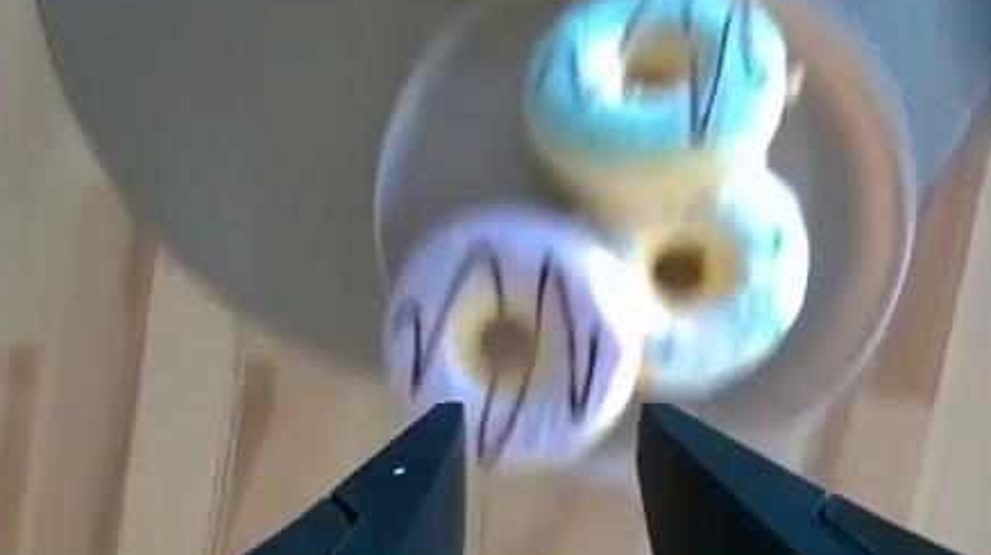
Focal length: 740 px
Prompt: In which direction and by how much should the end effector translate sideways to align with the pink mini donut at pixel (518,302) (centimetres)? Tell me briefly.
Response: Probably 0.2 centimetres to the left.

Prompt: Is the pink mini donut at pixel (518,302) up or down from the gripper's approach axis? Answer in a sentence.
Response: Go down.

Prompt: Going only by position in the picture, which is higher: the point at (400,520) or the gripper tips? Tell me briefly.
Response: The gripper tips are higher in the picture.

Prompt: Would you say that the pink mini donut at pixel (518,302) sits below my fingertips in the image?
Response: No.

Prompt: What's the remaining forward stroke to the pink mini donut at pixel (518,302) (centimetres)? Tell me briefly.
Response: 12.3 centimetres ahead.

